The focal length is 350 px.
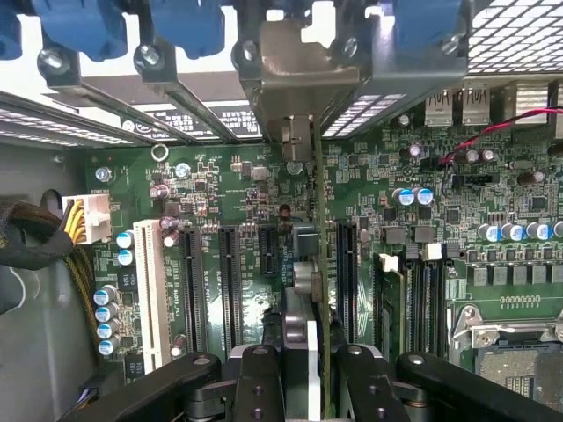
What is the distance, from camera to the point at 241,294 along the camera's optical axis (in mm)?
186

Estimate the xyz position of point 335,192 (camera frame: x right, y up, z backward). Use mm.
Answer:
(29, 12, -181)

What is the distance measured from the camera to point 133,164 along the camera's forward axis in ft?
0.591

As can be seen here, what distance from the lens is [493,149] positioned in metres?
0.178

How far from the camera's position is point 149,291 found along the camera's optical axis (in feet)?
0.578

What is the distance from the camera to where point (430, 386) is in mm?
92

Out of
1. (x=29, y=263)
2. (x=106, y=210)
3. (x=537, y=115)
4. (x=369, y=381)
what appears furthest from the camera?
(x=106, y=210)

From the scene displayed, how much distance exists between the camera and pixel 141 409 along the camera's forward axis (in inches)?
3.12

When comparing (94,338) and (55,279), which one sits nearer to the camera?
(55,279)

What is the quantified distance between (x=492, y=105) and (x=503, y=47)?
5.7 centimetres

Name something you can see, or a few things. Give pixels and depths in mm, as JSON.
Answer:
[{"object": "green motherboard", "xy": [245, 201], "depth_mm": 182}, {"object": "gpu", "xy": [318, 290], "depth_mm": 127}]

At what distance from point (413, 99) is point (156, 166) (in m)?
0.133

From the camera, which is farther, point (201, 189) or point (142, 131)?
point (201, 189)

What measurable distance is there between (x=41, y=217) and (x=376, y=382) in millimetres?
145

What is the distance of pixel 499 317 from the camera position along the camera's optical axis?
0.188 meters

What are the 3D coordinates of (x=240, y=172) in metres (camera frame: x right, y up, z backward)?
(-0.021, 0.022, -0.181)

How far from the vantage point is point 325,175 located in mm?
180

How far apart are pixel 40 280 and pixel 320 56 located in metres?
0.157
